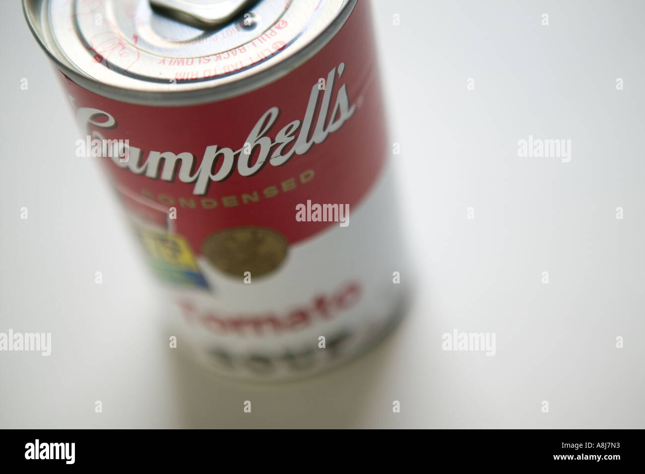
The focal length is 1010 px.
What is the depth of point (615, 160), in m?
0.300
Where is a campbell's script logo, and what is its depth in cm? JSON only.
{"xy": [254, 140], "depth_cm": 20.7}
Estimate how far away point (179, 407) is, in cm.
27.1
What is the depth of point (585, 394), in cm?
26.3
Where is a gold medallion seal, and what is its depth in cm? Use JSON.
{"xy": [245, 250], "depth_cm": 22.8}
